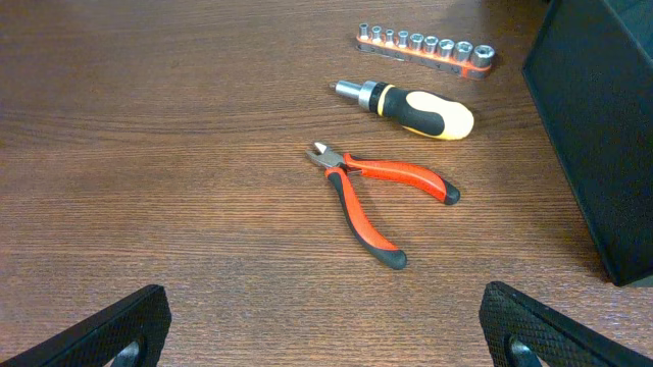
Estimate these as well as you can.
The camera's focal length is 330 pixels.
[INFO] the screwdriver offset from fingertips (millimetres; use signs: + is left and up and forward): (-69, 15, 156)
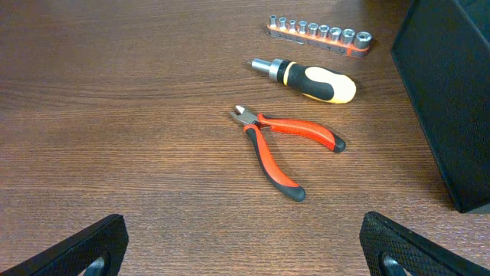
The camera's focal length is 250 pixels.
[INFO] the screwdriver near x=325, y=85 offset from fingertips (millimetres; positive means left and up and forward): (-73, 16, 153)
